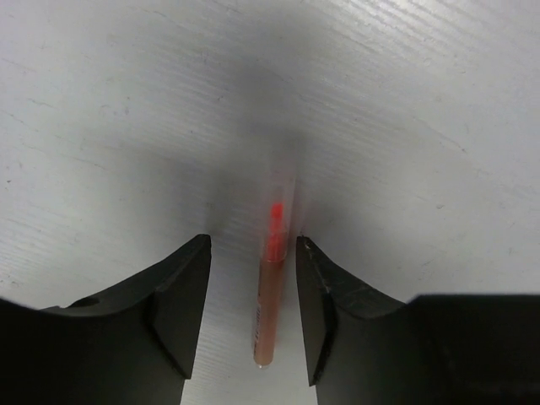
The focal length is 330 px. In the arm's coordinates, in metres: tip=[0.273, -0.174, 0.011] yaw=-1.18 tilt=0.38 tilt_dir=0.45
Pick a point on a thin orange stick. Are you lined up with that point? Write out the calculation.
Thin orange stick: at (272, 278)
Where the gripper would land: (252, 239)
Gap right in the picture: about 0.009 m
Gap up in the picture: about -0.020 m
Picture right, in the arm's axes = (cos(yaw), sin(yaw)) = (cos(-1.18), sin(-1.18)) = (0.381, -0.925)
Picture up, in the arm's axes = (-sin(yaw), cos(yaw)) = (0.925, 0.381)
Move = gap right * picture right + gap up * picture up = 0.009 * (0.381, -0.925) + (-0.020) * (0.925, 0.381) = (-0.015, -0.016) m
Target = tip + move = (0.273, -0.174) + (-0.015, -0.016) = (0.258, -0.190) m
Length of the move = sqrt((-0.015)^2 + (-0.016)^2) = 0.022 m
Lined up (within 0.02 m)? 0.022 >= 0.02, so no
